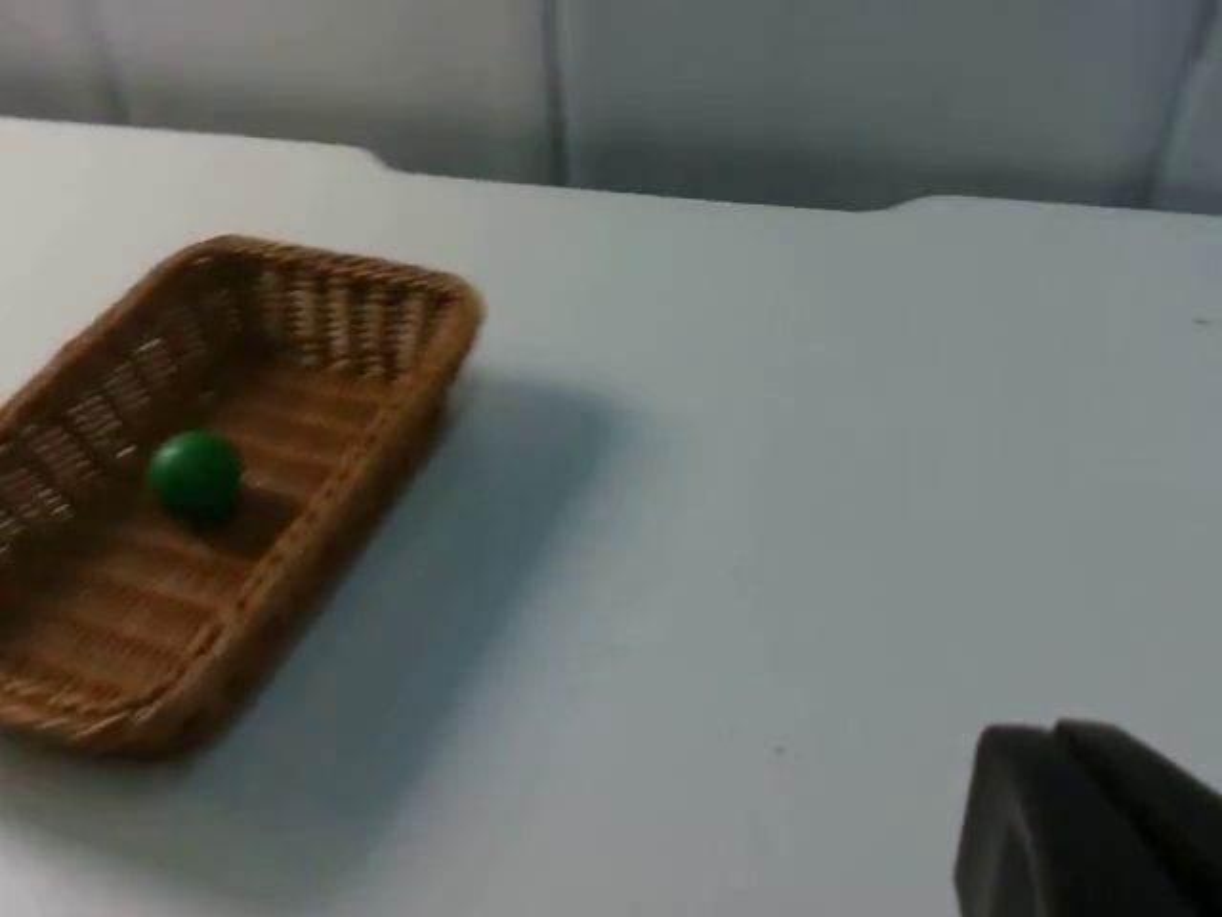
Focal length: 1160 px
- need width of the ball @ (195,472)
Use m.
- 0.043 m.
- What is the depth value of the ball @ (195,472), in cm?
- 55.8 cm.
